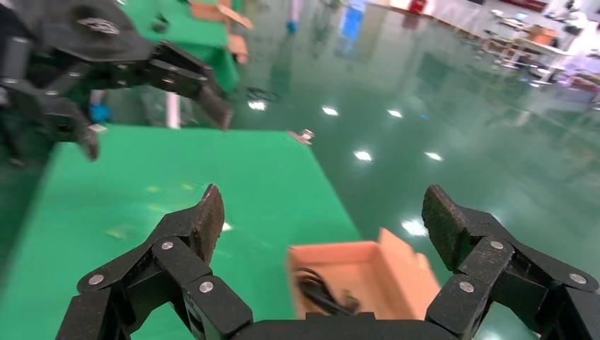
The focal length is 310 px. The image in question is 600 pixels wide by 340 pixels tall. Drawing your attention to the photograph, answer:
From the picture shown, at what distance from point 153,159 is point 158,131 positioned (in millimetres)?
118

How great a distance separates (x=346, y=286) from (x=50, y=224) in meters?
0.54

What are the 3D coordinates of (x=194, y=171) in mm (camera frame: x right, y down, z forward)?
(-253, -4, 727)

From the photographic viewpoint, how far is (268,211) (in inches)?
26.90

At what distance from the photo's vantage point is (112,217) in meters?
0.58

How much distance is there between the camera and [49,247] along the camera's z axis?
505 millimetres

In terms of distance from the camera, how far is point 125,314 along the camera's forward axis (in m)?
0.09

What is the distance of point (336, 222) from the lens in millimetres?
704

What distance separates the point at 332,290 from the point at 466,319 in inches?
20.12

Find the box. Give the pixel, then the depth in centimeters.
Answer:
(396, 273), 54.2 centimeters

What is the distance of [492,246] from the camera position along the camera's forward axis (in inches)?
3.76

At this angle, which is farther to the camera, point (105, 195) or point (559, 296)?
point (105, 195)

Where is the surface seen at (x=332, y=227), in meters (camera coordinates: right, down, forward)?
(0.067, 0.121, 0.690)

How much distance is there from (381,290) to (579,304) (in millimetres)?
526

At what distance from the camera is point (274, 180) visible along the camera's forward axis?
0.77 meters

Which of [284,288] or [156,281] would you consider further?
[284,288]

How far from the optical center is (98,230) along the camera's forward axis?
550mm

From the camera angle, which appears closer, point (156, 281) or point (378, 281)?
point (156, 281)
